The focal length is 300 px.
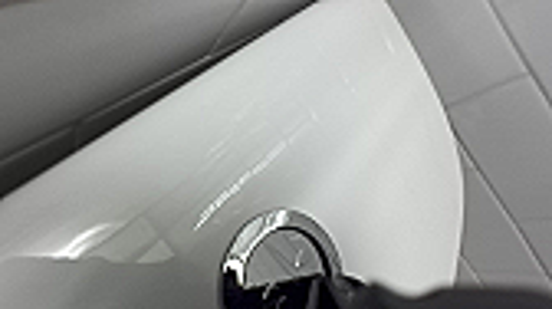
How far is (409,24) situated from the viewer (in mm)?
291

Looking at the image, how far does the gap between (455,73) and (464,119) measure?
50 mm

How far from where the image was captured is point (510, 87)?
0.264m

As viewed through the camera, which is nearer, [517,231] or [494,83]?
[494,83]

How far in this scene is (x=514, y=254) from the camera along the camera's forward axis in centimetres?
35.0

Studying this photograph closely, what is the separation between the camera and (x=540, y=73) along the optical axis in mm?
247

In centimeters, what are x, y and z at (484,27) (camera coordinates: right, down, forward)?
(18.5, -11.7, 25.4)

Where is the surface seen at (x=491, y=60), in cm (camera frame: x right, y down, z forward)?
(19.7, -9.2, 26.3)

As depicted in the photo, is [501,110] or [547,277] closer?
[501,110]

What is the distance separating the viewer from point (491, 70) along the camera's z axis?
26.7 centimetres

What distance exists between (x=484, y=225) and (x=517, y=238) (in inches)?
1.30

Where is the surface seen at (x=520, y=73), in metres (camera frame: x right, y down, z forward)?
(0.217, -0.077, 0.255)

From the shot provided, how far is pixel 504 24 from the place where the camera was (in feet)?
0.803

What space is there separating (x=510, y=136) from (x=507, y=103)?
3.5 cm

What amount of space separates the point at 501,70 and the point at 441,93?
2.04 inches

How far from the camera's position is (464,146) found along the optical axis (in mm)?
317

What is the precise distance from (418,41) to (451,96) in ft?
0.217

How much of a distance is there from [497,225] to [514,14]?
0.229 meters

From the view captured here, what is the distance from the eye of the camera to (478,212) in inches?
13.70

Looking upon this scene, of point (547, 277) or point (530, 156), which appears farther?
point (547, 277)

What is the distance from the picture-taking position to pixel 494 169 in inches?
12.21
